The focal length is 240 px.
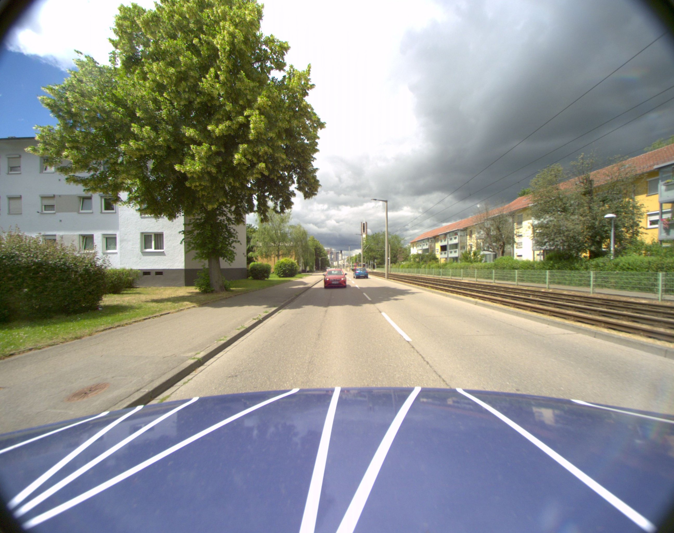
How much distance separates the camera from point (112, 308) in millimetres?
8447

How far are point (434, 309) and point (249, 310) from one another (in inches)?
276

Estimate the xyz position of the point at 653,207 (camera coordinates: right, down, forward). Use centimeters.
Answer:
(2430, -478, 1823)

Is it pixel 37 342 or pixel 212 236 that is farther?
pixel 212 236

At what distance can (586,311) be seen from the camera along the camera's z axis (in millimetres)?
8801

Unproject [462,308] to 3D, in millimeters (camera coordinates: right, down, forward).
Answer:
(4680, 1485, 8887)

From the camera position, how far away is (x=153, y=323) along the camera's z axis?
6625mm

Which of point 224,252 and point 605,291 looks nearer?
point 224,252

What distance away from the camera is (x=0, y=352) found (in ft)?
13.6

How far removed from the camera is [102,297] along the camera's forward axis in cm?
748

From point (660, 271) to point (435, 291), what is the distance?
977 cm

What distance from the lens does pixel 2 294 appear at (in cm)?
535

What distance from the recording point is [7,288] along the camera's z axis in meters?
5.41

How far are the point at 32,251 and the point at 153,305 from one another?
3478 mm

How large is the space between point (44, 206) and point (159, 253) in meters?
8.73

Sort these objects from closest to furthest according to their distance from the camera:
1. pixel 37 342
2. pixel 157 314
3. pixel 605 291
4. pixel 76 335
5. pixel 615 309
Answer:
pixel 37 342, pixel 76 335, pixel 157 314, pixel 615 309, pixel 605 291

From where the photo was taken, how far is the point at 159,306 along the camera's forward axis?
890 cm

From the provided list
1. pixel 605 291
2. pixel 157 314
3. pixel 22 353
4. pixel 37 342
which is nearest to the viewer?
pixel 22 353

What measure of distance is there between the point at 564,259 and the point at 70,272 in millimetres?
25826

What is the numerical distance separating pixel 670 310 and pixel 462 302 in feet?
21.2

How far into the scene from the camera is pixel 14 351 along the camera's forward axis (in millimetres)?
4130

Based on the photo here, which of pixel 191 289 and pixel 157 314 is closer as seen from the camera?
pixel 157 314

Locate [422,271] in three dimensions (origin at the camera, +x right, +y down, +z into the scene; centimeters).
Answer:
(1294, 31, 3616)
